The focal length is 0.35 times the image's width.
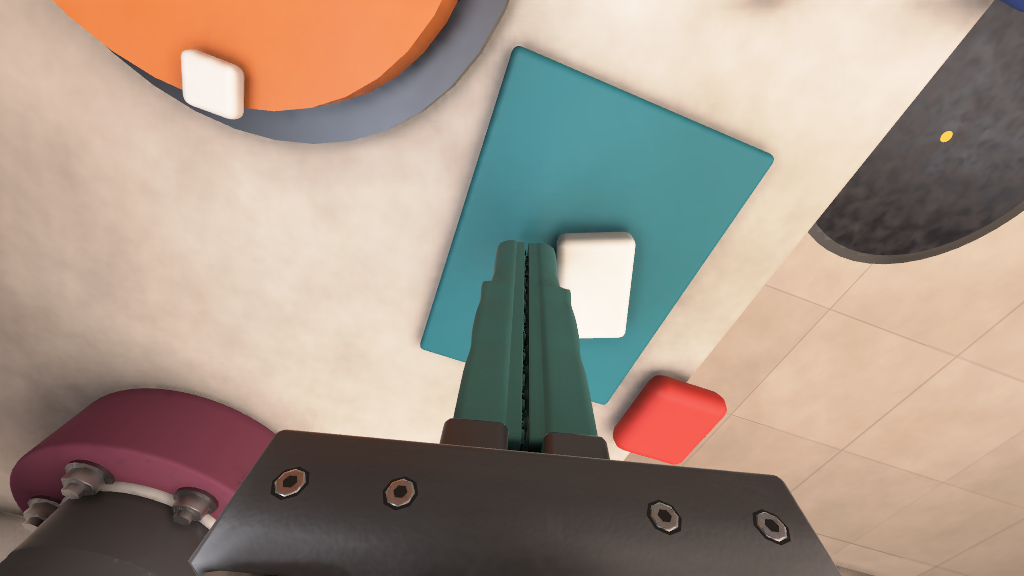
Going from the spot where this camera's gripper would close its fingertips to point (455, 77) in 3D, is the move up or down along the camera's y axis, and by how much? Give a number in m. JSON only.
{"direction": "up", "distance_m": 0.071}

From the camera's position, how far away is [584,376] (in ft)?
0.307

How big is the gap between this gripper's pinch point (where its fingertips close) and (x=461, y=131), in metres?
0.064

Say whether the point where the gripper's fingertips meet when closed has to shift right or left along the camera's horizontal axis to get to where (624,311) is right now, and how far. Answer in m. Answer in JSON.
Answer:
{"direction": "right", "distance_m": 0.049}

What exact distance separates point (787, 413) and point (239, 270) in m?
1.748

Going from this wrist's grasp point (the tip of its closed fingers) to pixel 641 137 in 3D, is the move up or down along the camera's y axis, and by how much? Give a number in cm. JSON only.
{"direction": "up", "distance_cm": 5.1}

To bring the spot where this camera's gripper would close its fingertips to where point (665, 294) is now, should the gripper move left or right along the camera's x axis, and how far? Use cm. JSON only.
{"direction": "right", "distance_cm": 7.3}

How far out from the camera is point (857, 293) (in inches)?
46.40

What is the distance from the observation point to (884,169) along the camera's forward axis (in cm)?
100.0

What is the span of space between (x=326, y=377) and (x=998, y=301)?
1829 millimetres

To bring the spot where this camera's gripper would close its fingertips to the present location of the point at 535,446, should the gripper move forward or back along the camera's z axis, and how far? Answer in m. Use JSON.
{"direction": "back", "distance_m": 0.090}

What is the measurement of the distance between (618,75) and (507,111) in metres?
0.048

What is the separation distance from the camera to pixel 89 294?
0.738ft

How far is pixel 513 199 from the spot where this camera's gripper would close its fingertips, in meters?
0.031

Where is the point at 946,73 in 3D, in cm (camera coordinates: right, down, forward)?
(99.3, -49.0, 89.2)

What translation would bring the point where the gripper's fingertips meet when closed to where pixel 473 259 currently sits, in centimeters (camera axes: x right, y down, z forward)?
(-2.5, -0.2, 2.7)

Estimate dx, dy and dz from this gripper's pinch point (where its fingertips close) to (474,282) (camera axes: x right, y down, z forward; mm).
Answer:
(-25, 9, 33)

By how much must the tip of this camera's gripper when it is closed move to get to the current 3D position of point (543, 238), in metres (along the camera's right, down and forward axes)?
(0.010, -0.012, 0.020)

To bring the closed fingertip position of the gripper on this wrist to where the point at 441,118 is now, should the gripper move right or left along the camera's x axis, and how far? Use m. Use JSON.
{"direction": "left", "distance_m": 0.036}

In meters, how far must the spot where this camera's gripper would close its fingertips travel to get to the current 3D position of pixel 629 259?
0.048
